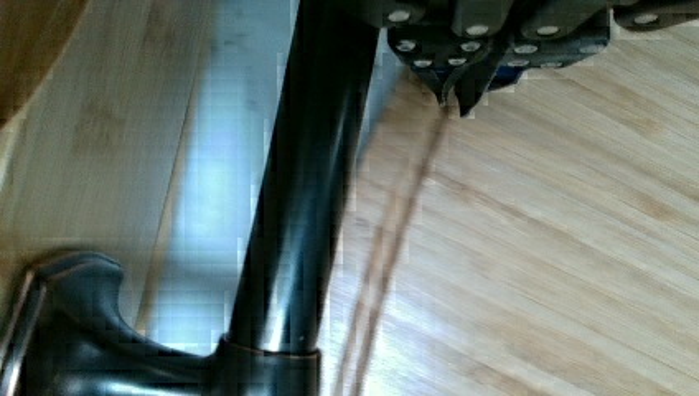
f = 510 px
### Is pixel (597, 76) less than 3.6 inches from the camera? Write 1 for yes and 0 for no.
0

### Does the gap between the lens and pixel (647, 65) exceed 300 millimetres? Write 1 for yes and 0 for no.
0

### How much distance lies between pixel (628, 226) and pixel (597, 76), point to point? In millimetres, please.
Estimated: 62 millimetres.

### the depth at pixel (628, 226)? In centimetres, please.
20.6 centimetres.

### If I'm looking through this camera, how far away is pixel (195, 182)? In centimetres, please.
Pixel (195, 182) sits about 19.6 centimetres away.

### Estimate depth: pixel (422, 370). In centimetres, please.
I'd say 19.8 centimetres.

